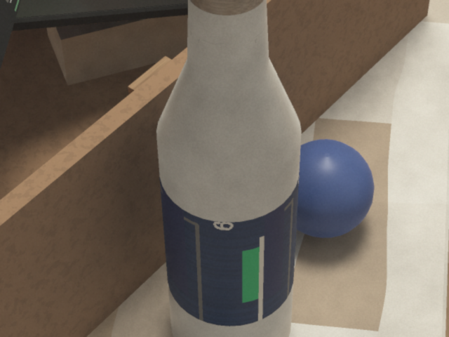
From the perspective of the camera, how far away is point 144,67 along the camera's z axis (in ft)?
2.378

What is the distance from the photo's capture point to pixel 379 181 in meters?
0.666

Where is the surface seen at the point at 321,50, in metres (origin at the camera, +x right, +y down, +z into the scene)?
(0.053, -0.064, 0.659)

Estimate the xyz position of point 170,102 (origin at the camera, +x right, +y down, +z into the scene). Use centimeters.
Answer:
(-2.2, -2.7, 48.8)

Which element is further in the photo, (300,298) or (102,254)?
(300,298)

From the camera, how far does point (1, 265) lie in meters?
0.509

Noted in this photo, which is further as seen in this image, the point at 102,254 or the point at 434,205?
the point at 434,205

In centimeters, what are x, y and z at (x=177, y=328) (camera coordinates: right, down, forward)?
(-2.2, 7.7, 58.3)

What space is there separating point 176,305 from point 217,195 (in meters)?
0.098

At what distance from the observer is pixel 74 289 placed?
56.8 centimetres

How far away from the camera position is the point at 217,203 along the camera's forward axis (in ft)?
1.612

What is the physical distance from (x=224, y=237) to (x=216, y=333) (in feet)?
0.237

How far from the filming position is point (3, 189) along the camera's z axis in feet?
2.171

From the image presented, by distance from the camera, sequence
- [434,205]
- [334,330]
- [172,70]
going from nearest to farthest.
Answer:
[172,70]
[334,330]
[434,205]

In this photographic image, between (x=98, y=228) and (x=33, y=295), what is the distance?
44 mm

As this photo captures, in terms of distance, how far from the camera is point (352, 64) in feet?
2.300

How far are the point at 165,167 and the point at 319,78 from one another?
19.9cm

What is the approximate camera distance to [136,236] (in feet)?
1.942

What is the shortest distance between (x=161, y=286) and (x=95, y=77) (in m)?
0.157

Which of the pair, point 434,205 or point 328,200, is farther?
point 434,205

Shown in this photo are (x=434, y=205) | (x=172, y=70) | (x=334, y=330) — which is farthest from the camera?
(x=434, y=205)

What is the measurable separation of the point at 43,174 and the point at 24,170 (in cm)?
16.2

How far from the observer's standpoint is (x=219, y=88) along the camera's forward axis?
0.463 m
